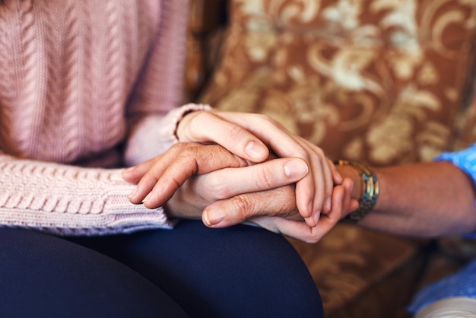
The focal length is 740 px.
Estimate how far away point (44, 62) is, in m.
0.713
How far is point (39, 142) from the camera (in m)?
0.740
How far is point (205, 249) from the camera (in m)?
0.638
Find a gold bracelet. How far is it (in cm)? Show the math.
Location: (366, 192)
Opposite edges: (362, 164), (363, 217)
Size in pixels = sqrt((363 - 362)^2 + (217 - 164)^2) = 53 px
Physical size ≈ 5.2 cm
Distance from the camera = focal length * physical size / size in pixels = 740 * 5.2 / 53 = 72.6 cm
